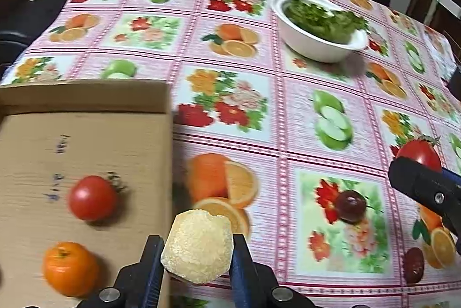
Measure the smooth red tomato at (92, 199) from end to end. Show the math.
Real size ≈ 3.2 cm
Edge pixels: (92, 175), (92, 221)
Size in pixels = 221 - 175 = 46 px
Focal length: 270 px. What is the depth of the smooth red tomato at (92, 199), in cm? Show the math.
Depth = focal length × real size / size in pixels = 270 × 3.2 / 46 = 18.8 cm
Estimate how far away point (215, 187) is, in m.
0.222
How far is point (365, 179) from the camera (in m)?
0.230
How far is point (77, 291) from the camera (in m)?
0.148
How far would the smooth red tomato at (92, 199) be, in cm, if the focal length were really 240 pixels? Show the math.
Depth = focal length × real size / size in pixels = 240 × 3.2 / 46 = 16.7 cm
